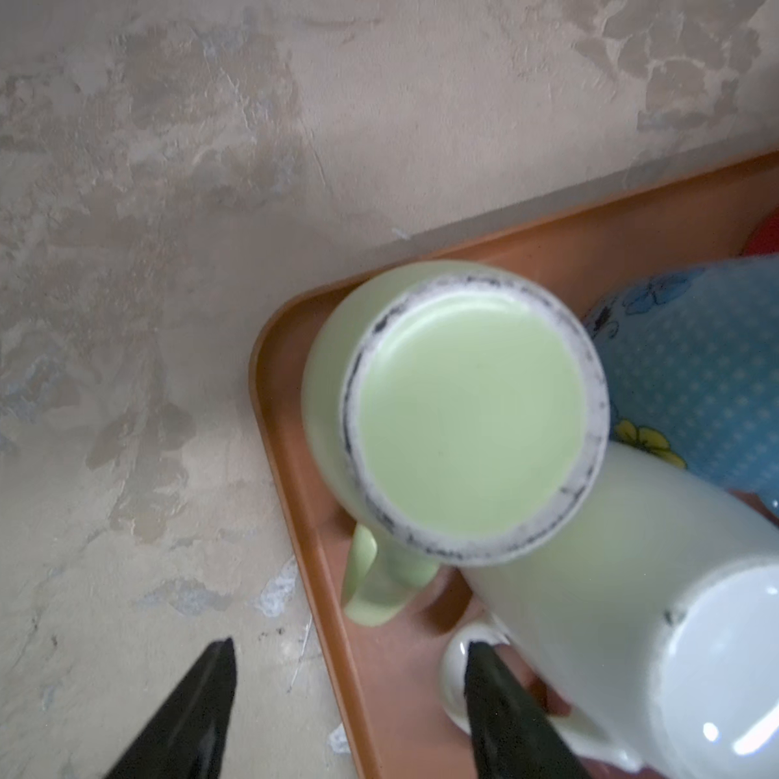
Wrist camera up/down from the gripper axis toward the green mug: Up.
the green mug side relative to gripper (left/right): Right.
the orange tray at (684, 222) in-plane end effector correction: Right by 0.155 m and up by 0.057 m.
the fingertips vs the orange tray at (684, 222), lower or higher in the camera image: Lower.
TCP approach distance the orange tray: 0.143 m.
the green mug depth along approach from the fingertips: 0.018 m.
